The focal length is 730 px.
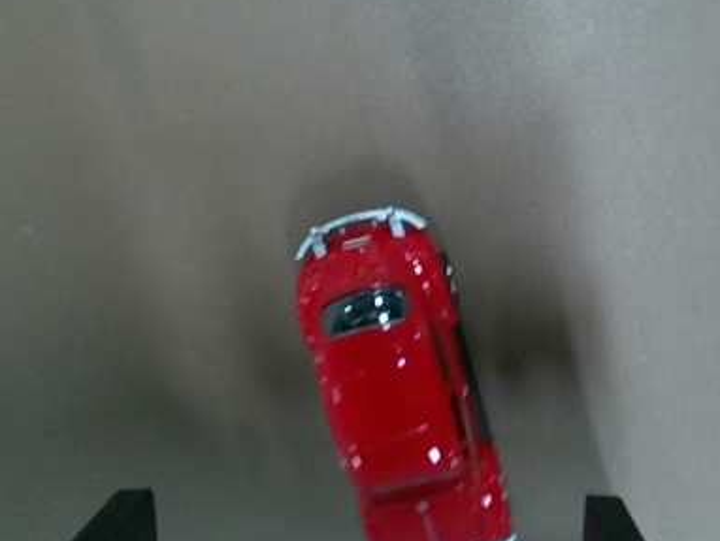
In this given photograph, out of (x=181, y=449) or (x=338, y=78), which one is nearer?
(x=338, y=78)

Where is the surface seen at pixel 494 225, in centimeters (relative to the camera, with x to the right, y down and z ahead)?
(4.1, -1.4, 22.1)

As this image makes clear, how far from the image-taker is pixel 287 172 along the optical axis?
0.228m

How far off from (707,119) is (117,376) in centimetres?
20.3

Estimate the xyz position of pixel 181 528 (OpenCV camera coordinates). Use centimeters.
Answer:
(-6.0, 8.8, 25.8)

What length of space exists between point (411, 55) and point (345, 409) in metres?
0.104

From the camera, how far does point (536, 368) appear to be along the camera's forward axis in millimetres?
228

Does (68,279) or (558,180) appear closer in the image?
(558,180)

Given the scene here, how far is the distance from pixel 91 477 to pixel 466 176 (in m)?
0.164

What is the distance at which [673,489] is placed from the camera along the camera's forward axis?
229mm

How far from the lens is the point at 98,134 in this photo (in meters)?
0.234

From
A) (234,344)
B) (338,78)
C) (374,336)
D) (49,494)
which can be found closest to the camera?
(374,336)

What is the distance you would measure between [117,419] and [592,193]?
0.565 ft

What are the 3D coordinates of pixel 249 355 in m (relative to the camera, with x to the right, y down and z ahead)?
(-0.035, 0.027, 0.242)

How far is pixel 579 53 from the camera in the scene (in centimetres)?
20.6

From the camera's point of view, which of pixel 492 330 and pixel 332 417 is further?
pixel 492 330

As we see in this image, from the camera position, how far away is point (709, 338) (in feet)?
0.713

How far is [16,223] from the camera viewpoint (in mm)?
244

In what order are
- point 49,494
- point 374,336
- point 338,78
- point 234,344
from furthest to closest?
point 49,494 → point 234,344 → point 338,78 → point 374,336

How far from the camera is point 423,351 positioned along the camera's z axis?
19.7cm

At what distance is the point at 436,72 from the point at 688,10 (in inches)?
2.94

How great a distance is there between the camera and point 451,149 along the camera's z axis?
0.218 meters

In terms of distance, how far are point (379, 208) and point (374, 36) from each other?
0.051 metres
